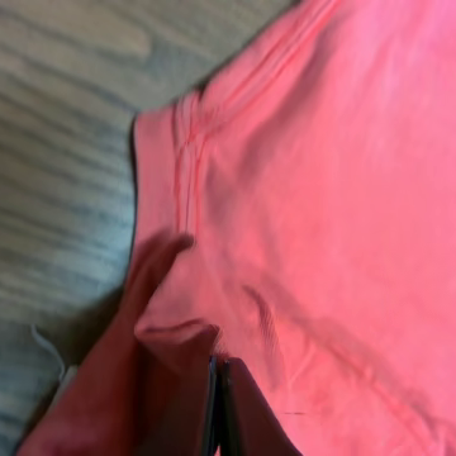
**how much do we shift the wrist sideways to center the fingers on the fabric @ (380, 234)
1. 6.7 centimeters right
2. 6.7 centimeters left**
1

